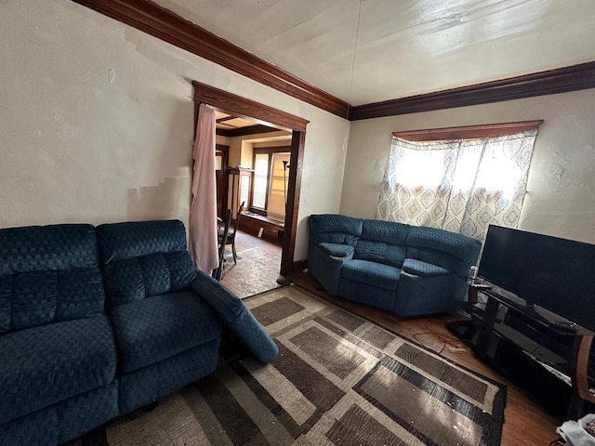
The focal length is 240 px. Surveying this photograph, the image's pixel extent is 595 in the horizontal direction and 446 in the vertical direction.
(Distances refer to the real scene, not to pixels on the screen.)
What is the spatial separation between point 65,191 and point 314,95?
2.79 metres

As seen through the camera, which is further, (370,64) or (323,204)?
(323,204)

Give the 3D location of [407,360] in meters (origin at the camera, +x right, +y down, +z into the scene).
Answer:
(0.92, 1.15, 2.03)

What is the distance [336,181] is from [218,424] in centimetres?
330

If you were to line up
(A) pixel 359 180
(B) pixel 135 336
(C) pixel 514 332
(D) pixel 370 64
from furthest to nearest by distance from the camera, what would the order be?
(A) pixel 359 180 > (D) pixel 370 64 > (C) pixel 514 332 > (B) pixel 135 336

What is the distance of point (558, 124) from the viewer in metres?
2.27

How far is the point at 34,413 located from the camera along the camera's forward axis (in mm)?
1074

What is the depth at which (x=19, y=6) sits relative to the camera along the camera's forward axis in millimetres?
1459

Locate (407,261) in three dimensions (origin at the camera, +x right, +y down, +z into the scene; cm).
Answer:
(131, 46, 288)

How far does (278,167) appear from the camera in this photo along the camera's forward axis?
5660mm

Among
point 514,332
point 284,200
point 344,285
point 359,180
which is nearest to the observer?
point 514,332

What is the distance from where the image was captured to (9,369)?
103cm

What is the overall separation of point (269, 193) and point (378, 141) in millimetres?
3054

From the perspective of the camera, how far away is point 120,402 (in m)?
1.31

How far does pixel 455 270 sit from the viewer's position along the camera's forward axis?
2.75 m

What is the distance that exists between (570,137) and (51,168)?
426 cm

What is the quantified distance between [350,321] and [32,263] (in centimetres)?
252

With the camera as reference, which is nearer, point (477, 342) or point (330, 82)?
point (477, 342)

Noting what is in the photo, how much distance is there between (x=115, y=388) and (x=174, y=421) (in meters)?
0.37

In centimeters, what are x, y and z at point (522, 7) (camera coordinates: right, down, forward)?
(141, -135, 152)

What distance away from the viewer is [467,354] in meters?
2.19

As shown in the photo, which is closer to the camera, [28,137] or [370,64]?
[28,137]

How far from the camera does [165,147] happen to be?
2139 mm
